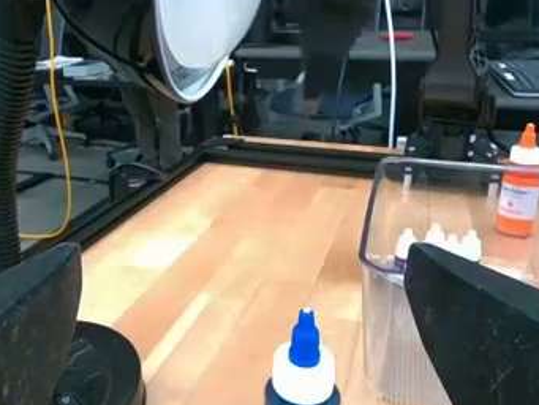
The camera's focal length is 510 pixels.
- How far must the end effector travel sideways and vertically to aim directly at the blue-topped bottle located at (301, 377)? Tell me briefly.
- Just 31 mm to the right and 98 mm down.
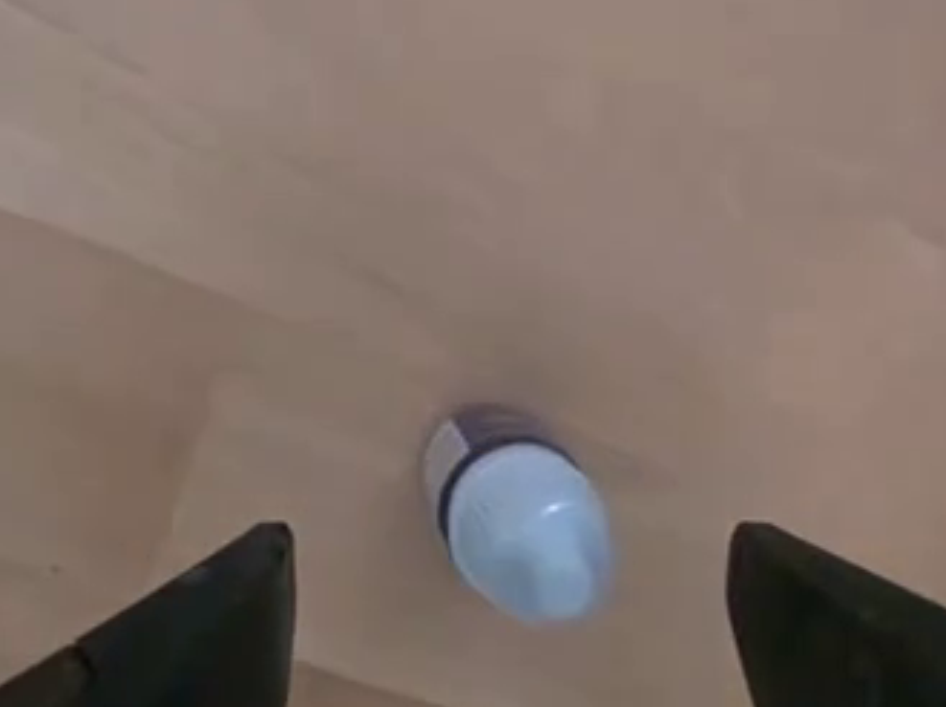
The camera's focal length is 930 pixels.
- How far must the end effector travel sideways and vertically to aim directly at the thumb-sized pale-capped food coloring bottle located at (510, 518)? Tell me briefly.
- Just 4 mm to the left and 9 mm up.
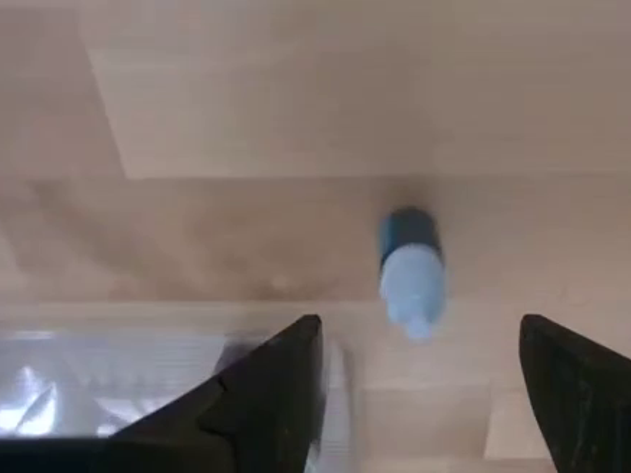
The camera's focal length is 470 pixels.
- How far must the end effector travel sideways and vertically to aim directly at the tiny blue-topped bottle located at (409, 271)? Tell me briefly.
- Just 4 mm to the left and 8 mm up.
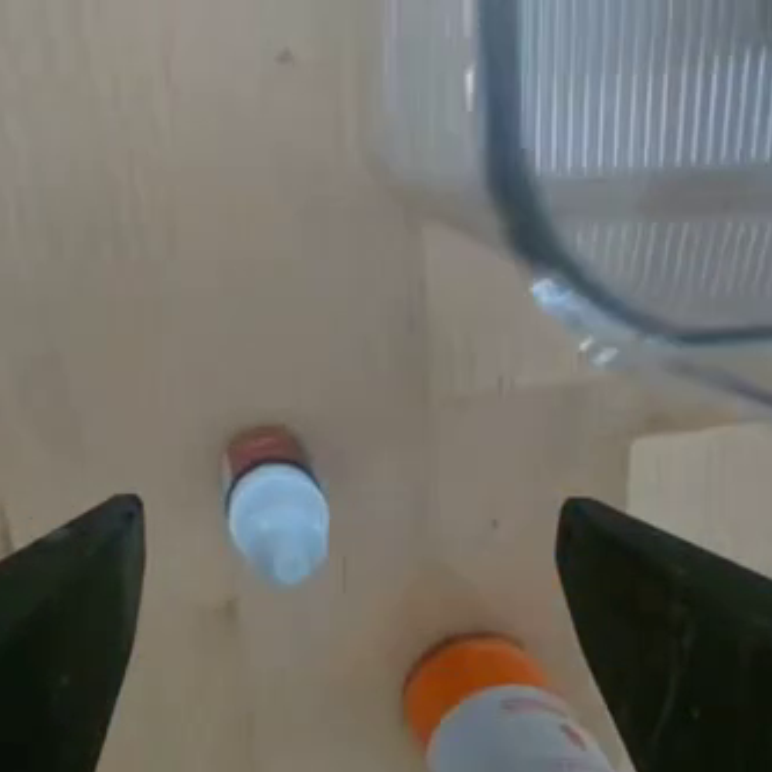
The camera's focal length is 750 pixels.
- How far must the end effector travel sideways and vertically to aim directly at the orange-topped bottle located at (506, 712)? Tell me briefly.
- Just 33 mm to the right and 54 mm down.
